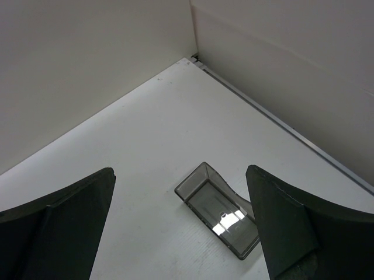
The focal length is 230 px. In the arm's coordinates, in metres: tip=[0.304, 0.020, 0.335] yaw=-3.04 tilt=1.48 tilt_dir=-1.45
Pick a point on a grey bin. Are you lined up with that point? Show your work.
Grey bin: pixel (219, 211)
Where the gripper would land if it went straight down: (221, 253)
Error right in the image ≈ 0.002 m
Error up in the image ≈ 0.072 m
Image right, in the arm's axes = (cos(yaw), sin(yaw)) = (cos(-3.04), sin(-3.04)) = (-0.995, -0.101)
Image up, in the arm's axes = (-sin(yaw), cos(yaw)) = (0.101, -0.995)
Move = error right × image right + error up × image up = 0.002 × (-0.995, -0.101) + 0.072 × (0.101, -0.995) = (0.005, -0.072) m
Goal = tip + move = (0.304, 0.020) + (0.005, -0.072) = (0.309, -0.052) m
Length of the move = √(0.005² + (-0.072)²) = 0.072 m
Lined up (within 0.02 m)? 0.072 ≥ 0.02, so no
